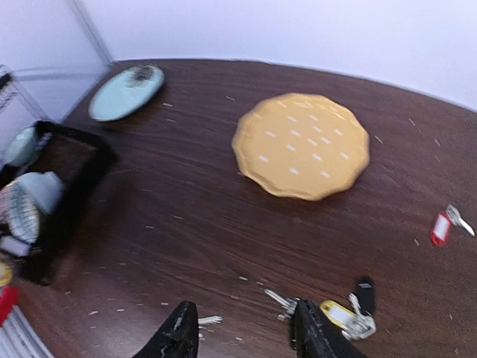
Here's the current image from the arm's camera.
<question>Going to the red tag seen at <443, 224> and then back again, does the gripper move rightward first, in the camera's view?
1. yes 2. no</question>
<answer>1</answer>
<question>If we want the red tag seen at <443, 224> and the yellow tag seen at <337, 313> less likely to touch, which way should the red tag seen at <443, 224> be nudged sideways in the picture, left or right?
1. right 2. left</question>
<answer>1</answer>
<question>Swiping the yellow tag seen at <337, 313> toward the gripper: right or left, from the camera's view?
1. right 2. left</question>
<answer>2</answer>
